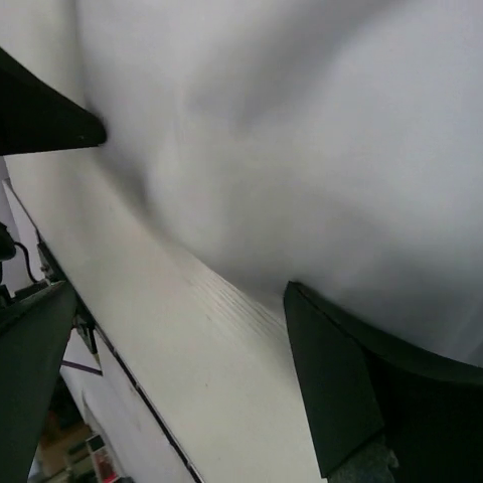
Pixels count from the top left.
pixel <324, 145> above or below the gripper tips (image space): above
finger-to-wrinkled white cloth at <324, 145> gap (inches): 2.8
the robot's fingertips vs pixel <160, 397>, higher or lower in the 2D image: higher
